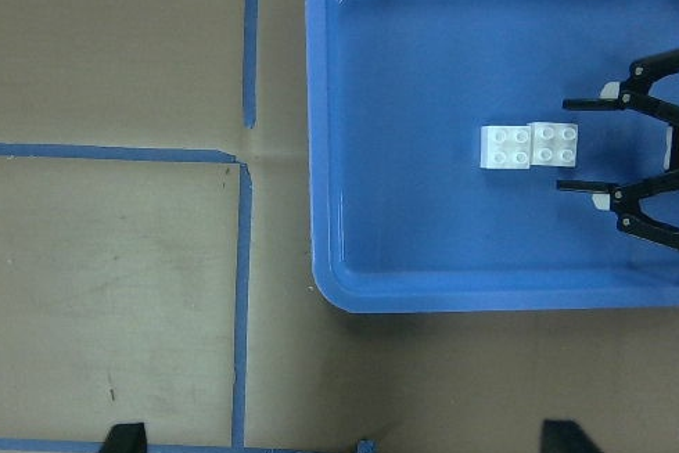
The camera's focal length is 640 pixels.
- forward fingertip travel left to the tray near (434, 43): 34.7 cm
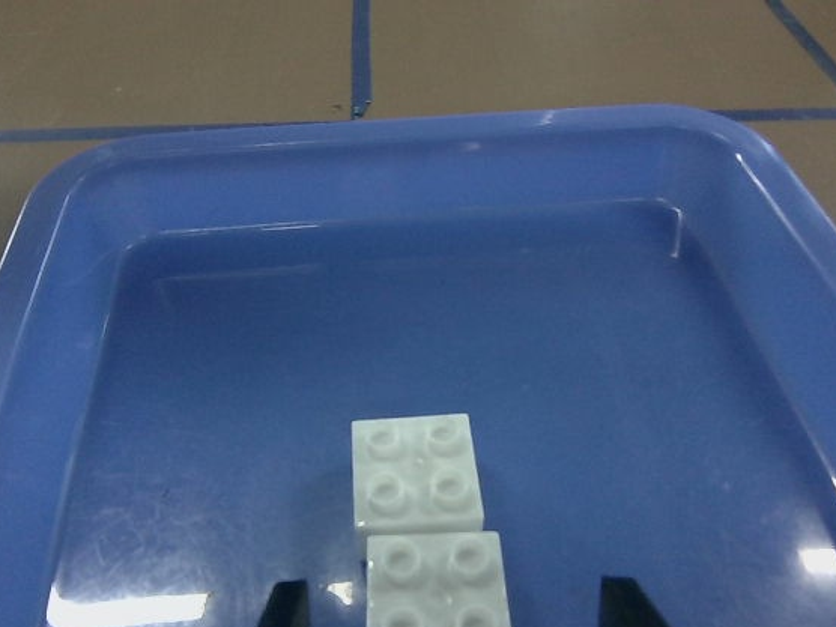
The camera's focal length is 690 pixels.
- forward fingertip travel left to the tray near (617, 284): 9.8 cm
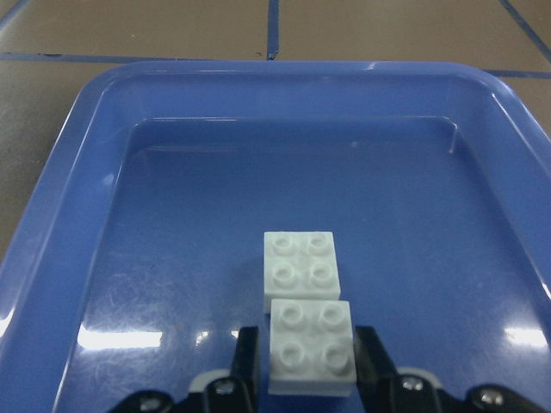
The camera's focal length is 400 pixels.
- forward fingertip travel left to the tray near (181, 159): 9.2 cm
